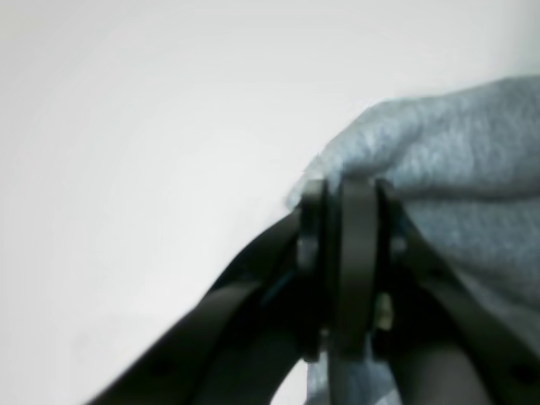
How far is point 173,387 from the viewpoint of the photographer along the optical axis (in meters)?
0.06

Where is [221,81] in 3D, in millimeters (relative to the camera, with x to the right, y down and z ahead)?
(-19, -49, 184)

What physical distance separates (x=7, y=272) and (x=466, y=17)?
0.21 meters

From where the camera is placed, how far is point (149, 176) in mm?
184

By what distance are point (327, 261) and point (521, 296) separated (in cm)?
8.3

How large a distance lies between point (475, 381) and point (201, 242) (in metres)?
0.13

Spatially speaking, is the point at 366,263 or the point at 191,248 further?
the point at 191,248

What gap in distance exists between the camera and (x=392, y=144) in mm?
144

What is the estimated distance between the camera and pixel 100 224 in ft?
0.61

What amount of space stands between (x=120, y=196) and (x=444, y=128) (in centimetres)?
13.0

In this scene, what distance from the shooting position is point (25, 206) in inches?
7.54

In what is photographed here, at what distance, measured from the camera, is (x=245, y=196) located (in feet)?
0.58

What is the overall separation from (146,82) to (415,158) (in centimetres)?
11.5

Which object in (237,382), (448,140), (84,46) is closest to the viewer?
(237,382)

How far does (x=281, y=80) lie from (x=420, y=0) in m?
0.07

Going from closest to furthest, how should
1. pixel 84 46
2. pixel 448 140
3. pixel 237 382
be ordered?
1. pixel 237 382
2. pixel 448 140
3. pixel 84 46

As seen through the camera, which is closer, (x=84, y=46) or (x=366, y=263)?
(x=366, y=263)

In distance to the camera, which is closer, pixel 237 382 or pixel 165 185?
pixel 237 382

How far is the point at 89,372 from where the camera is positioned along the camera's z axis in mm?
178

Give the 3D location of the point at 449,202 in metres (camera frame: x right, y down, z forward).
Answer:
(0.063, 0.000, 0.140)

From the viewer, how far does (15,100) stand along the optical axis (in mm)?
198

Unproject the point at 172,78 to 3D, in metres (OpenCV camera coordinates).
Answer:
(-0.038, -0.050, 0.188)

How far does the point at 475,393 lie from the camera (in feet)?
0.18
